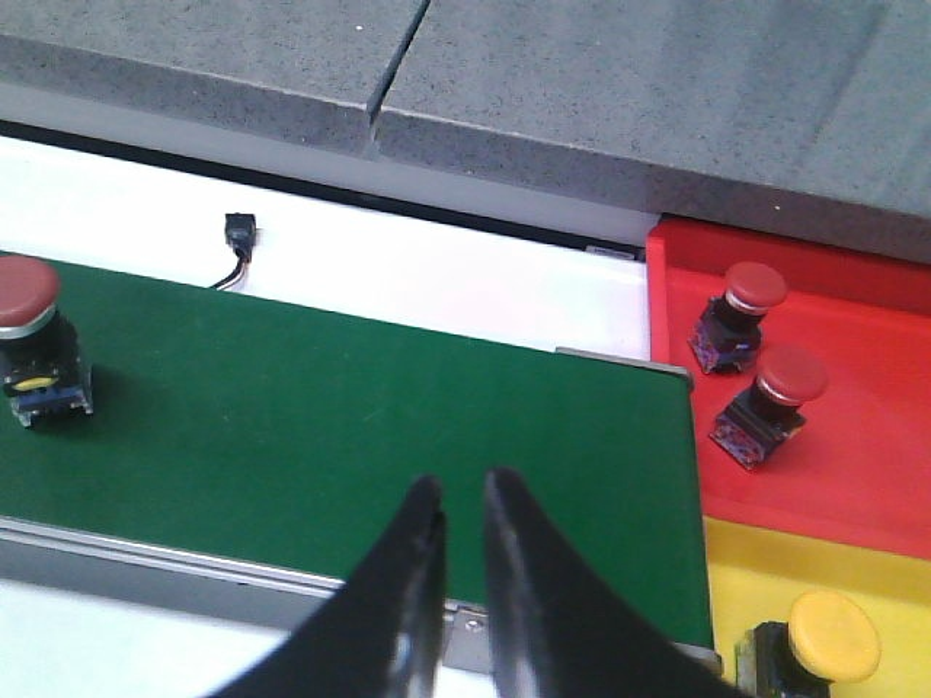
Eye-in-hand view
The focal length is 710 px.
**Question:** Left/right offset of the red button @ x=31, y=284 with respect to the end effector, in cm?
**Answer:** Left by 18.2 centimetres.

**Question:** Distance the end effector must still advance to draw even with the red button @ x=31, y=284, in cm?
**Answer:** 18.8 centimetres.

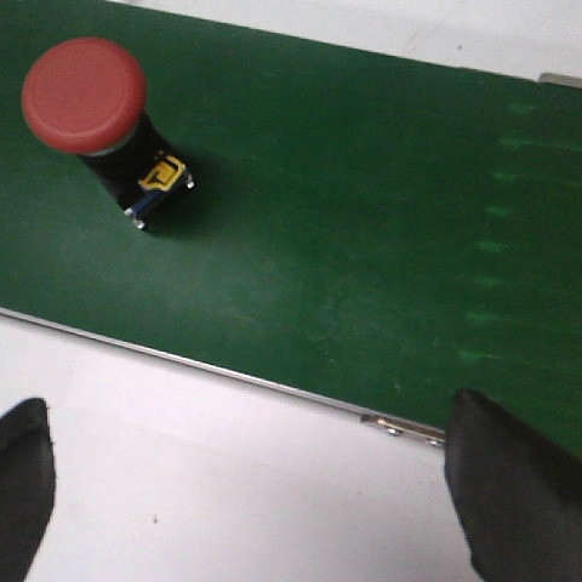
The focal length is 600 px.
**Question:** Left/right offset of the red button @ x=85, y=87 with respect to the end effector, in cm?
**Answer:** Left by 5.0 centimetres.

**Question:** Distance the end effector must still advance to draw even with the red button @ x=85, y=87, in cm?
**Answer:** 8.1 centimetres.

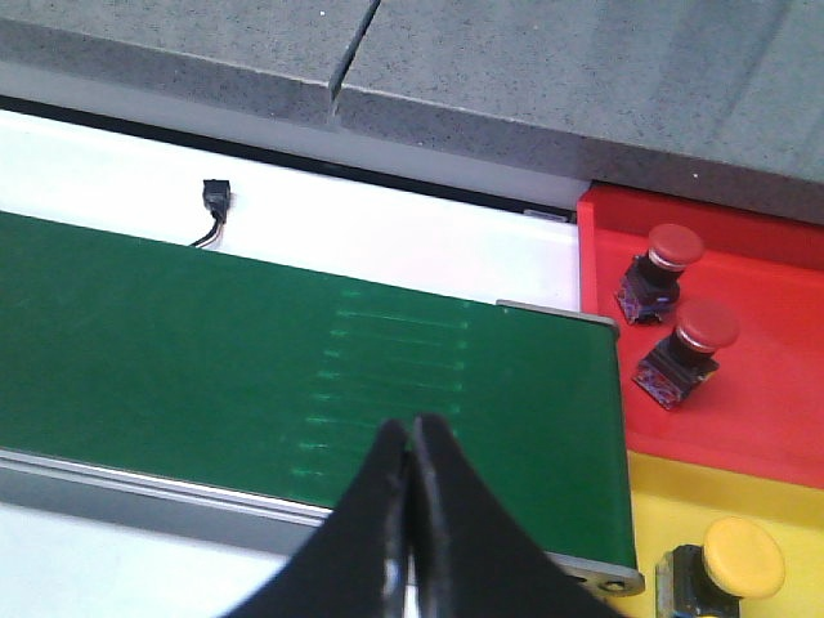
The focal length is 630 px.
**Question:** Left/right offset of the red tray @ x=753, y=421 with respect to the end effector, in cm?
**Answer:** Right by 23.1 centimetres.

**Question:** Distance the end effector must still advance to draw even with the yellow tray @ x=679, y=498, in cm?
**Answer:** 22.6 centimetres.

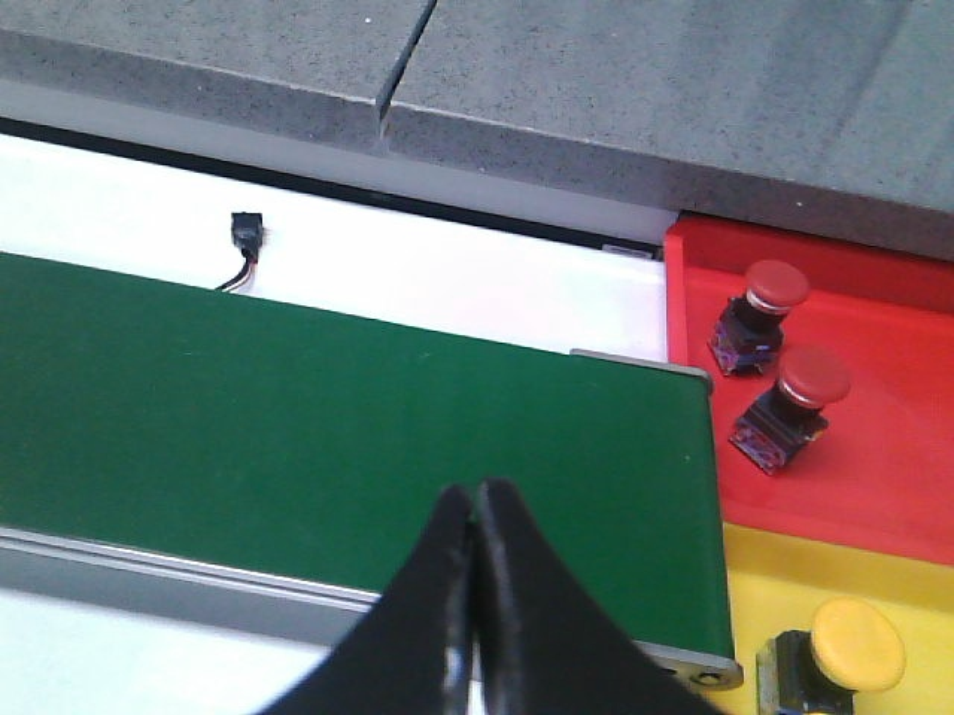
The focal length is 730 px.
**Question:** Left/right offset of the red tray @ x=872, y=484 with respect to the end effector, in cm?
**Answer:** Right by 23.7 centimetres.

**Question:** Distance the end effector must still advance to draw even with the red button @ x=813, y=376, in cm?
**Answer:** 27.0 centimetres.

